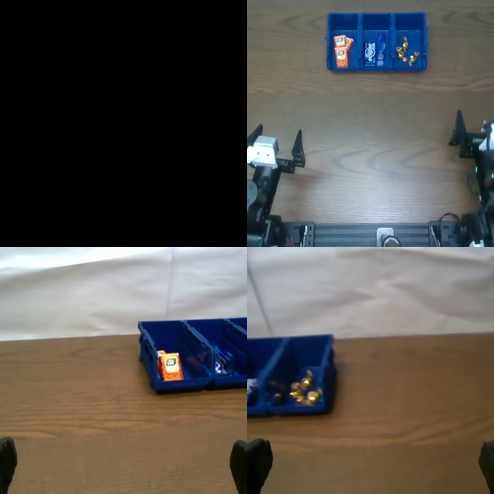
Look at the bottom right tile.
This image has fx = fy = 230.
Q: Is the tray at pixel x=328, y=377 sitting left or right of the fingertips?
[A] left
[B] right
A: [A] left
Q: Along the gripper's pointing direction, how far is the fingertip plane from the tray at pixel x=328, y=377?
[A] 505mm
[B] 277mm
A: [B] 277mm
